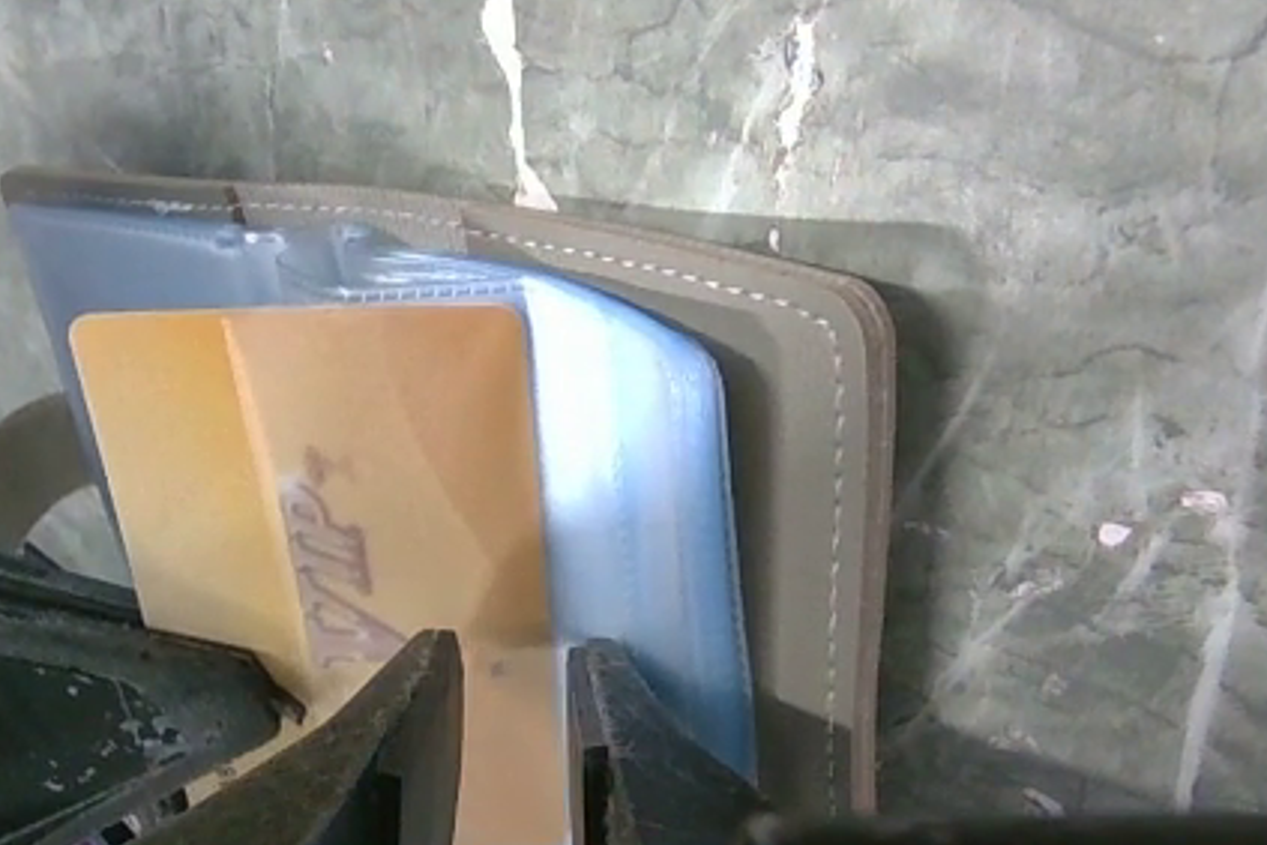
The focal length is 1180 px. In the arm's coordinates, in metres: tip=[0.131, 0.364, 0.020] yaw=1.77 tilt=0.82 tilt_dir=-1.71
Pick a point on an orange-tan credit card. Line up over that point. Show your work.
Orange-tan credit card: at (375, 495)
Going straight down, the gripper lands at: (537, 648)
Gap right in the image ≈ -0.019 m
Gap up in the image ≈ 0.019 m
Image right, in the arm's axes = (cos(yaw), sin(yaw)) = (cos(1.77), sin(1.77)) = (-0.198, 0.980)
Image up, in the arm's axes = (-sin(yaw), cos(yaw)) = (-0.980, -0.198)
Move = gap right × image right + gap up × image up = -0.019 × (-0.198, 0.980) + 0.019 × (-0.980, -0.198) = (-0.015, -0.022) m
Target = tip + move = (0.131, 0.364) + (-0.015, -0.022) = (0.116, 0.342) m
Length of the move = √((-0.015)² + (-0.022)²) = 0.027 m
Lined up before the move (within 0.02 m)? 0.027 ≥ 0.02, so no
